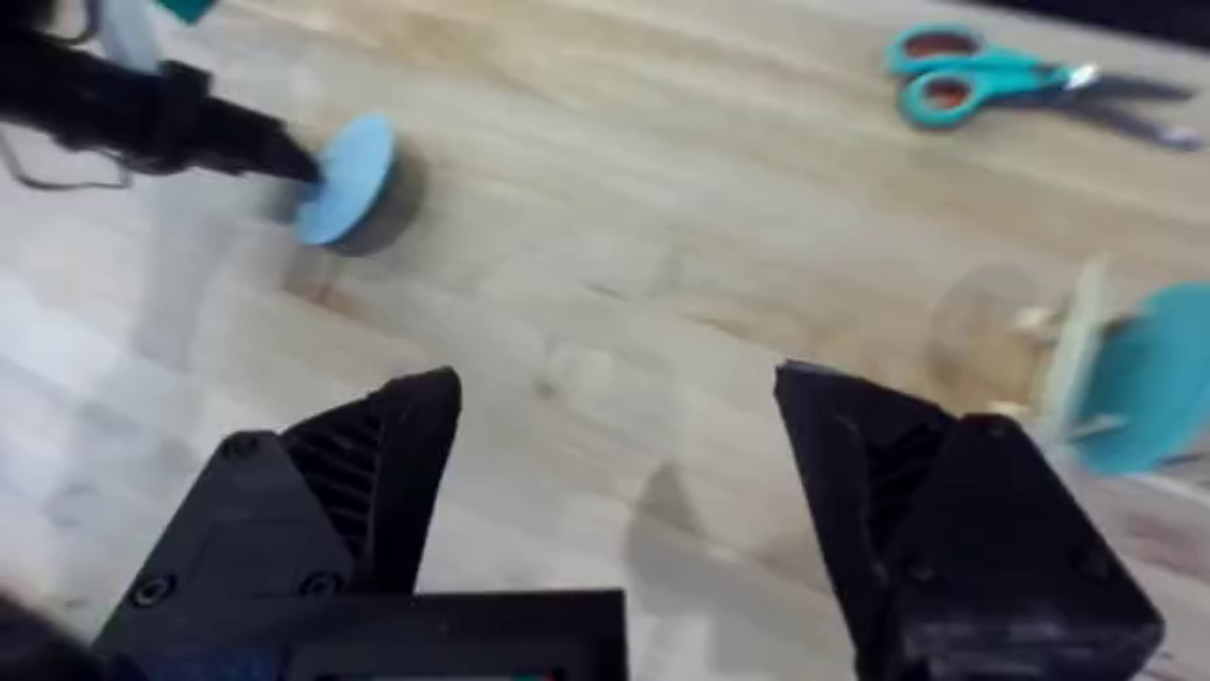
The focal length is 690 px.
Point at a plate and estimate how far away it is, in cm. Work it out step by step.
Location: (350, 176)
Endpoints: (321, 244), (374, 114)
Apparent size = sqrt((374 - 321)^2 + (244 - 114)^2) = 140 px
Physical size: about 11.4 cm
Depth = focal length * physical size / apparent size = 690 * 11.4 / 140 = 56.2 cm
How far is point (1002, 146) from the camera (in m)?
0.492
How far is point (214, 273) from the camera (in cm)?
56.3
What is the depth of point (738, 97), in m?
0.536
